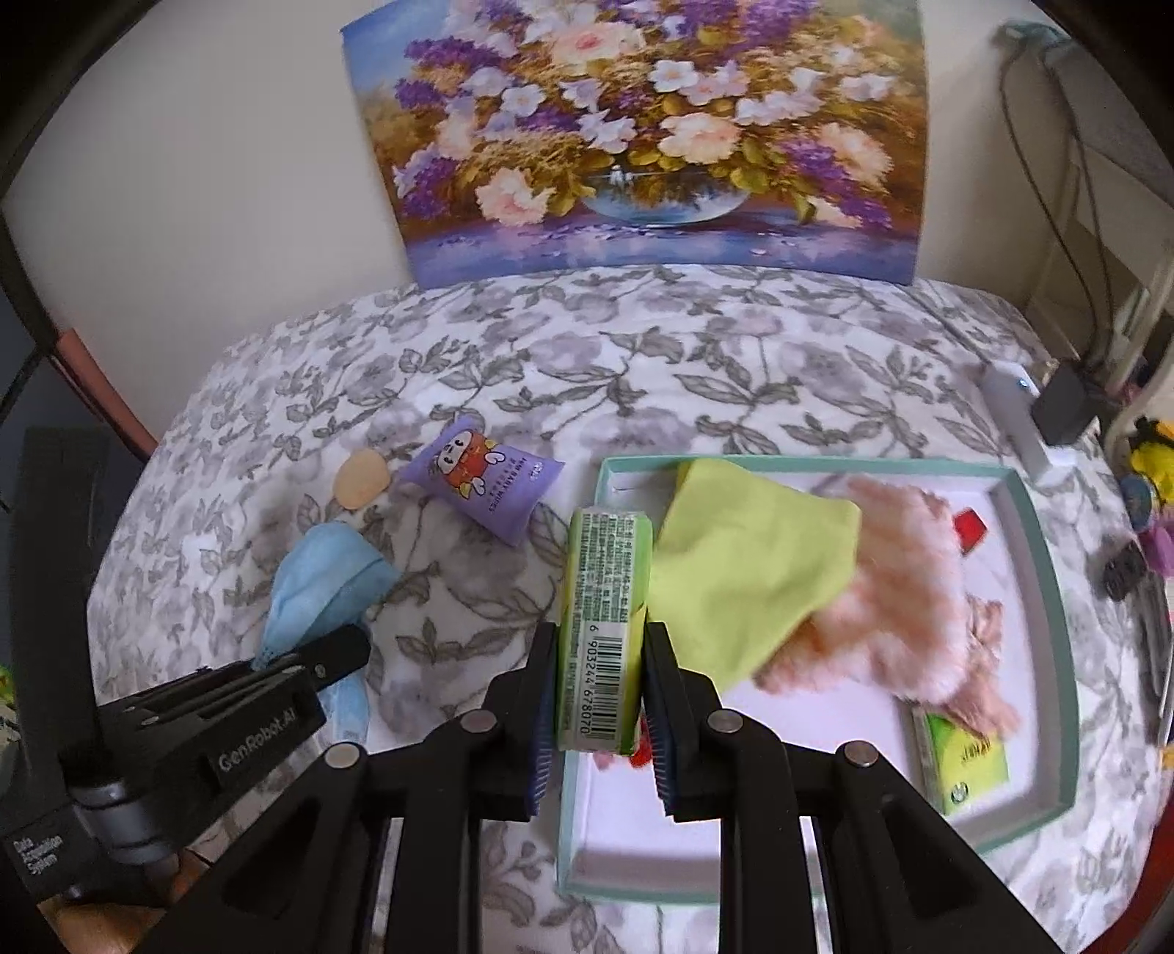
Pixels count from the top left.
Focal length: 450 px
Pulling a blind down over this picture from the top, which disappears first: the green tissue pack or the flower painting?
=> the flower painting
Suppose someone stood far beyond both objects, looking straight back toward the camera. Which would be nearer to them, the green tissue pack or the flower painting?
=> the flower painting
